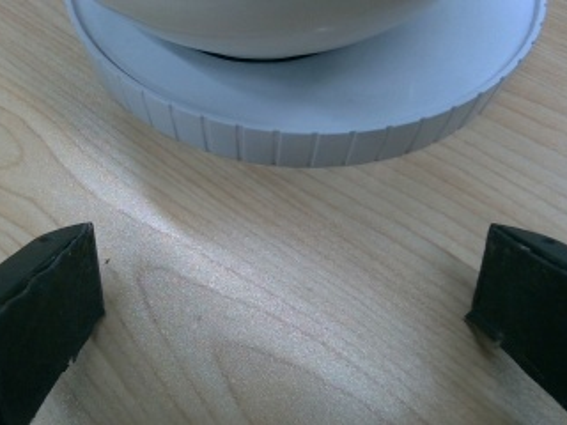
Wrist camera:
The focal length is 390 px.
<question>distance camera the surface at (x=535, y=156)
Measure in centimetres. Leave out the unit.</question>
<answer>12.2</answer>
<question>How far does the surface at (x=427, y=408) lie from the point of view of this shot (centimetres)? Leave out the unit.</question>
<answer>8.8</answer>
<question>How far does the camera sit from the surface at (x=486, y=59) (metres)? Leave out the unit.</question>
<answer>0.121</answer>
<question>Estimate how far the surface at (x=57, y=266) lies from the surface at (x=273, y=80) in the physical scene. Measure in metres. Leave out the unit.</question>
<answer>0.079</answer>
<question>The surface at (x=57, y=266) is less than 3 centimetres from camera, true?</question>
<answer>nope</answer>
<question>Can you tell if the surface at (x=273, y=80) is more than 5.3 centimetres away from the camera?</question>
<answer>yep</answer>
